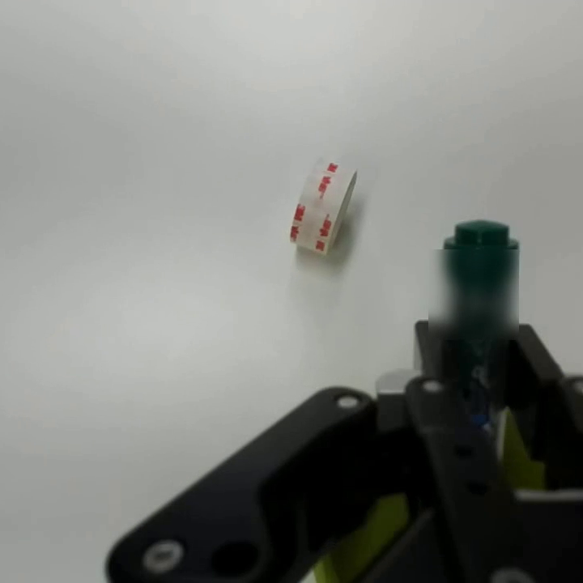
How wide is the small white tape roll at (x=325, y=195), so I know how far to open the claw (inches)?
0.8 inches
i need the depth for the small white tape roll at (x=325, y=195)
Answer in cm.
26.6 centimetres
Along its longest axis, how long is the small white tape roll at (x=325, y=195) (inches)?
1.7 inches
